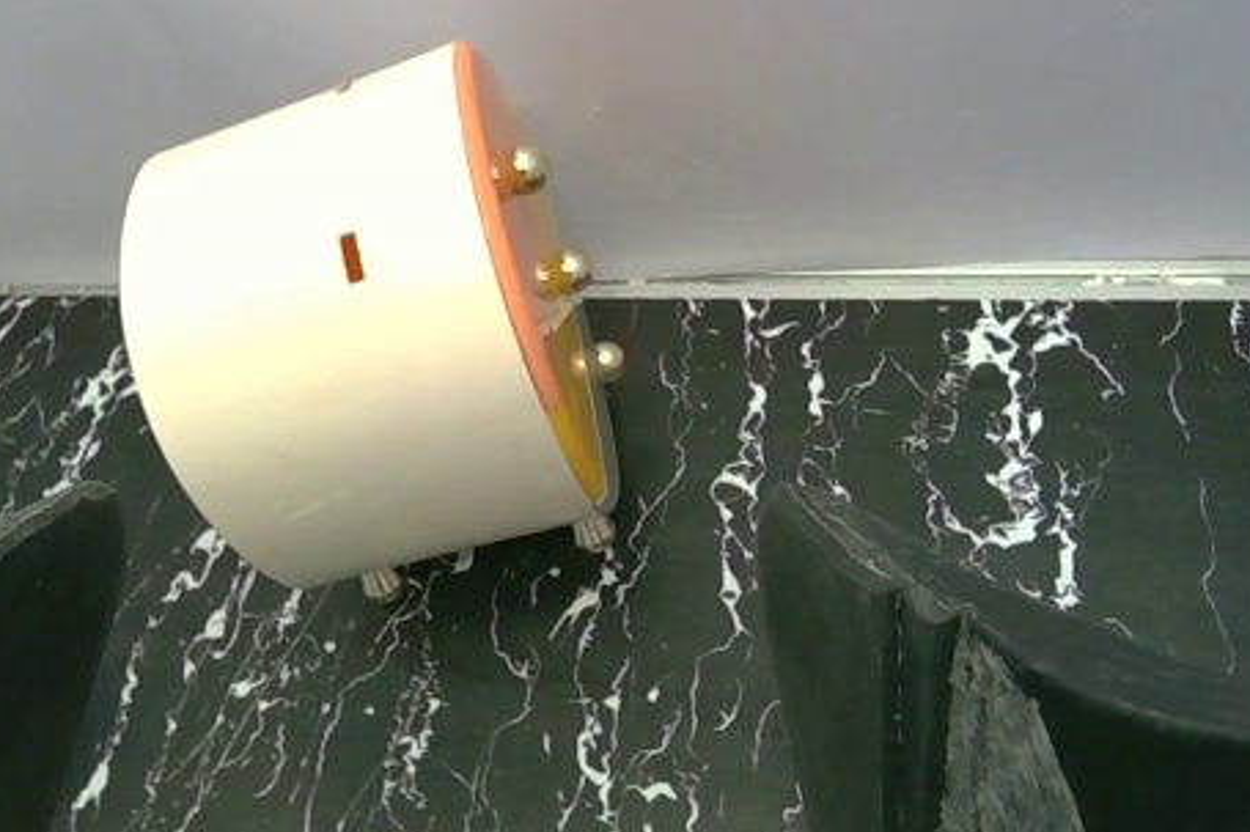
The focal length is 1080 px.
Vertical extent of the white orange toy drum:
0.253 m.
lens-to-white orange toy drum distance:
0.441 m.
